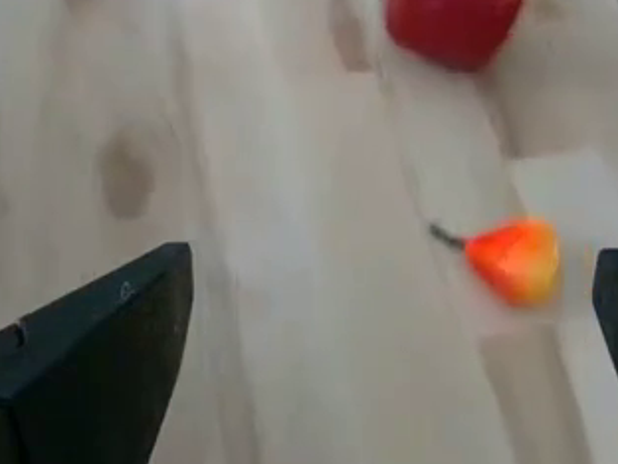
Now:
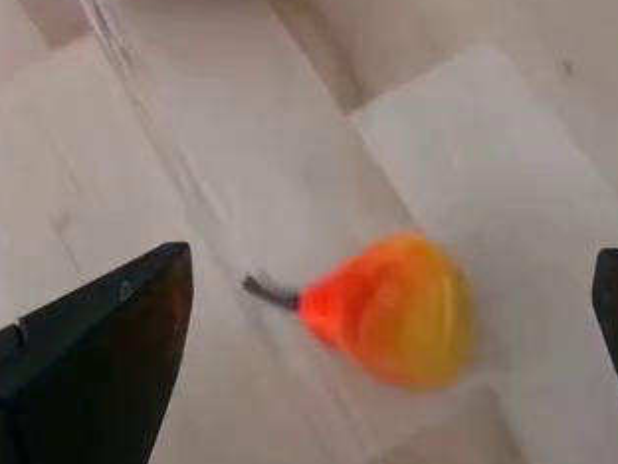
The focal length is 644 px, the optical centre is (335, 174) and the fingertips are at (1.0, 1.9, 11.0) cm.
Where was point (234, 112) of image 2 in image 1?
[443, 138]
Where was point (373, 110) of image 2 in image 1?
[519, 163]
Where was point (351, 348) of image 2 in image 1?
[485, 274]
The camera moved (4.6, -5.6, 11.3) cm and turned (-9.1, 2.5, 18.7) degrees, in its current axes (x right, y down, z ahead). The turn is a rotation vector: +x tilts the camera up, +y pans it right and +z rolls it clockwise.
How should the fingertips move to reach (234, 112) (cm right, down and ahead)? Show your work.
Match in image 1: (443, 138)
Lens distortion: small
Without the rotation = (443, 138) rotated by (9.1, -2.5, -18.7) degrees = (383, 7)
Parallax in x = 383 - 234 = 149 px
Pixels from centre = 383 - 335 = 48 px
Depth = (focal length * move right - pixels from centre * move ahead) / parallax = (644 * 4.6 - 48 * 11.3) / 149 = (2962.4 - 542.4) / 149 = 2420 / 149 = 16.2 cm
Right of the camera = (x - centre x) * depth / focal length = (234 - 335) * 16.2 / 644 = -2.5 cm
Down from the camera = (y - centre y) * depth / focal length = (112 - 174) * 16.2 / 644 = -1.6 cm
From the fingertips = (right, down, depth) - fingertips = (-2.5, -1.6, 16.2) - (1.0, 1.9, 11.0) = (-3.5, -3.5, 5.2) cm
Would closing now pinch that exact spot? no
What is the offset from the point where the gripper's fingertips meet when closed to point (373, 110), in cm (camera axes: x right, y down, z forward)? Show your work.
Match in image 1: (519, 163)
Lens distortion: small
Without the rotation = (519, 163) rotated by (9.1, -2.5, -18.7) degrees = (463, 7)
Parallax in y = 7 - 110 = -103 px
Pixels from centre = 7 - 174 = -167 px
Depth = (focal length * move down - pixels from centre * move ahead) / parallax = (644 * (-5.6) - (-167) * 11.3) / (-103) = (-3606.4 - (-1887.1)) / (-103) = -1719.3 / (-103) = 16.7 cm
Right of the camera = (x - centre x) * depth / focal length = (373 - 335) * 16.7 / 644 = 1.0 cm
Down from the camera = (y - centre y) * depth / focal length = (110 - 174) * 16.7 / 644 = -1.7 cm
From the fingertips = (right, down, depth) - fingertips = (1.0, -1.7, 16.7) - (1.0, 1.9, 11.0) = (0.0, -3.6, 5.7) cm
Would closing now pinch that exact spot? no
